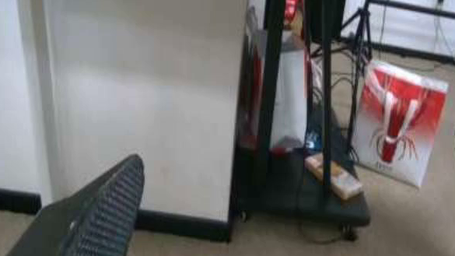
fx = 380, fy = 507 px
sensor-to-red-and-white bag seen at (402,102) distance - 4 feet
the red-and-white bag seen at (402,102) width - 1 foot
